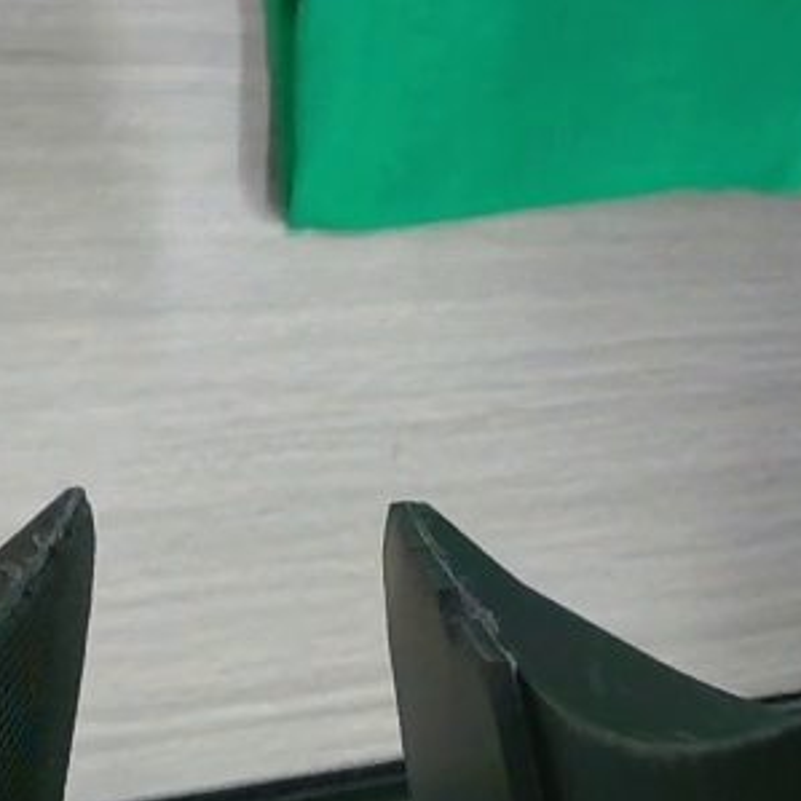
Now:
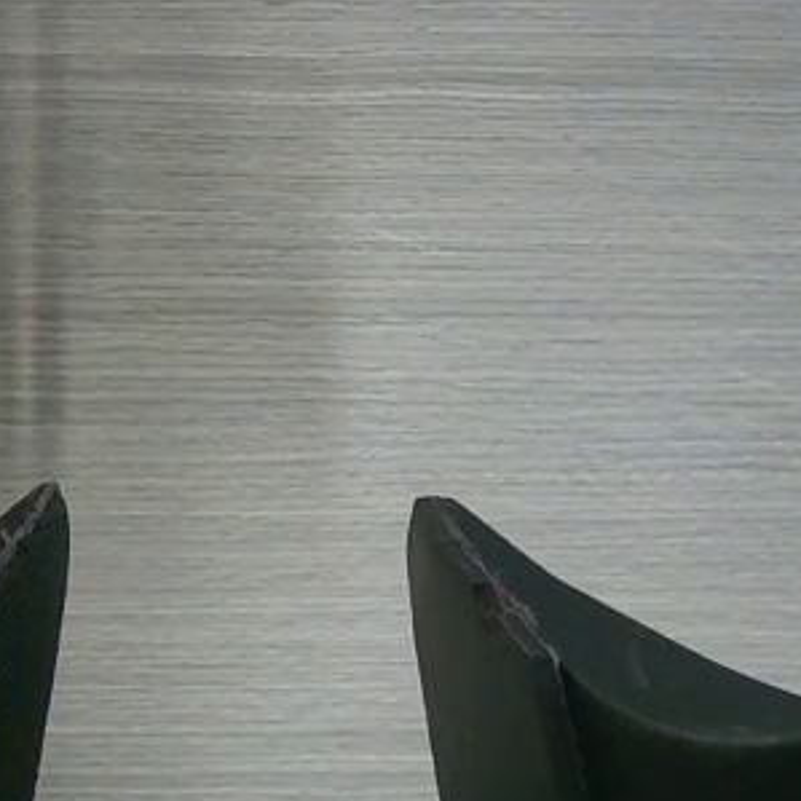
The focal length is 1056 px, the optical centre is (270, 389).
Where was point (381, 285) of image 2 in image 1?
out of view
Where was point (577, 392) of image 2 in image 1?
[127, 389]
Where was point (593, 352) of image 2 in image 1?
[141, 348]
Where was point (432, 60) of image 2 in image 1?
out of view
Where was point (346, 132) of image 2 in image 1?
out of view
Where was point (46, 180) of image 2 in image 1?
out of view
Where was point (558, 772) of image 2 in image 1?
on the gripper
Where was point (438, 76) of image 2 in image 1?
out of view
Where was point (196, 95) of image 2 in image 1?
out of view
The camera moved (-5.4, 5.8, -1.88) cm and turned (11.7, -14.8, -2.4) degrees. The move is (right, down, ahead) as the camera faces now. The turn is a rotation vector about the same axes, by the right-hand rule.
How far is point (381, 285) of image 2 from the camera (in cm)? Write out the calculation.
Same point in image 1: out of view, so can't triangulate
Depth by eye ≈ 29.5 cm
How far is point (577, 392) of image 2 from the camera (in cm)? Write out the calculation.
Same point in image 1: (127, 389)
Lens distortion: small
Without the rotation = (127, 389) rotated by (-11.7, 14.8, 2.4) degrees = (398, 608)
Shift in y = 608 - 392 = 216 px
Pixels from centre = 608 - 389 = 219 px
Depth = (focal length * move down - pixels from centre * move ahead) / shift = (1056 * 5.8 - 219 * (-1.88)) / 216 = (6124.8 - (-411.72)) / 216 = 6536.52 / 216 = 30.3 cm
